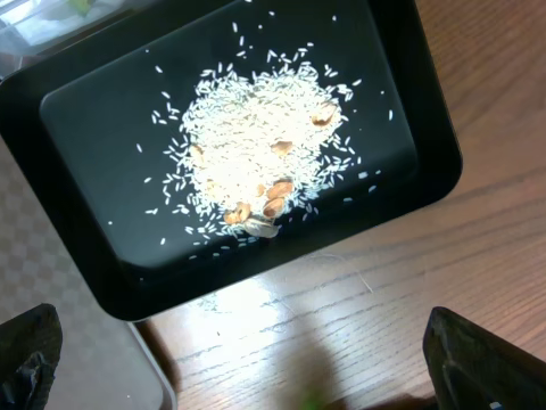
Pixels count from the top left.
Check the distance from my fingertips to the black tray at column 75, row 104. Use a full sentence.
The black tray at column 75, row 104 is located 23.8 cm from the end effector's fingertips.
